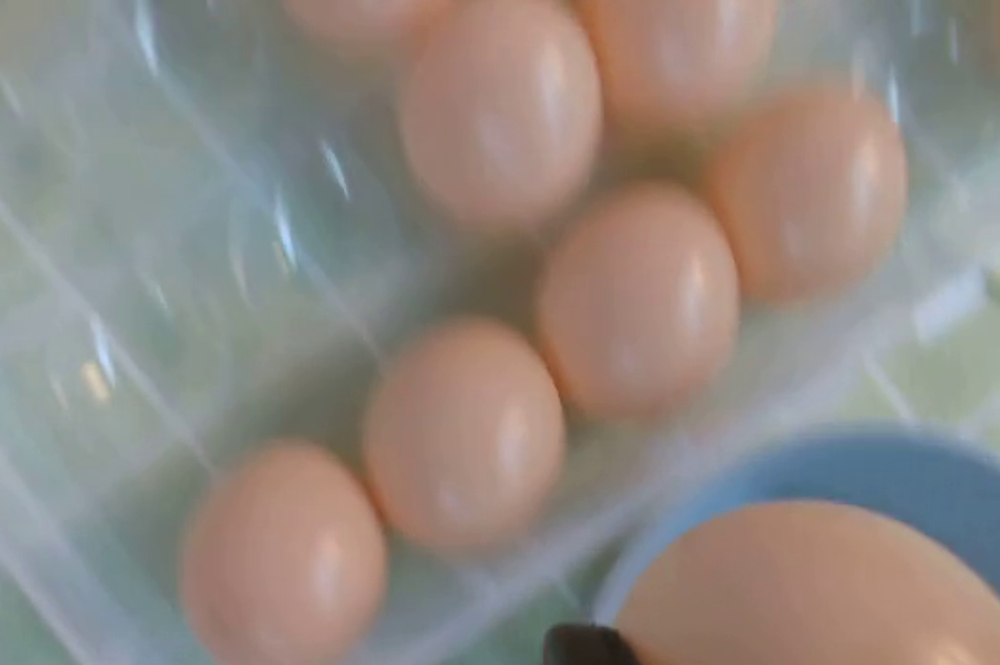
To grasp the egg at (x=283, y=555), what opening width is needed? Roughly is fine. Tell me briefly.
About 44 millimetres across.

